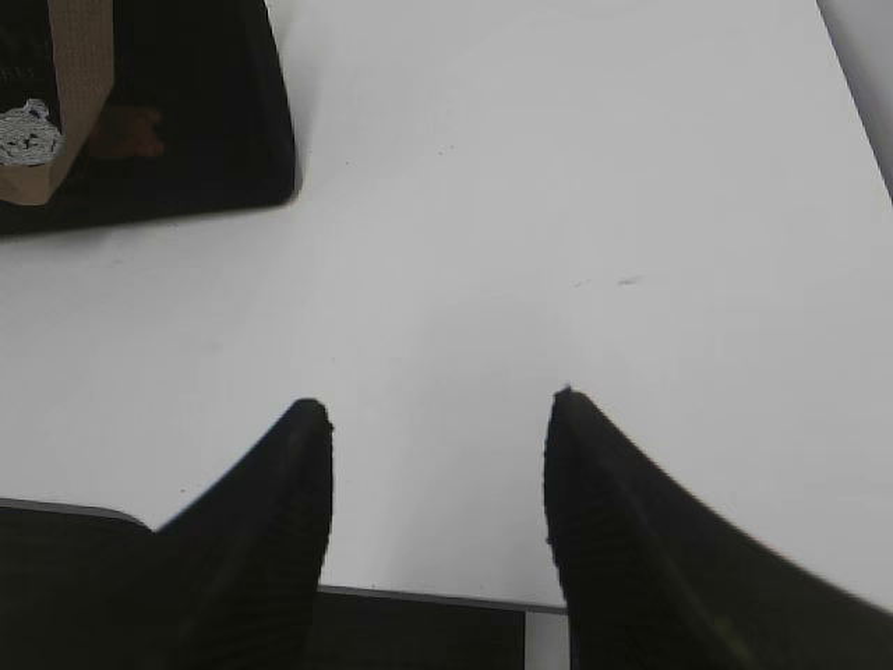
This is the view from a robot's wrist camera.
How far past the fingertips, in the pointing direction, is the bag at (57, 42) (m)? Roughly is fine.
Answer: Approximately 0.23 m.
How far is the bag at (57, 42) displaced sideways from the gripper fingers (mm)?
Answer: 166 mm to the left.
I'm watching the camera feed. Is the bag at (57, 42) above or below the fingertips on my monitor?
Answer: Above.
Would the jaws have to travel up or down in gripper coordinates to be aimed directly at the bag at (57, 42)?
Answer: Up.
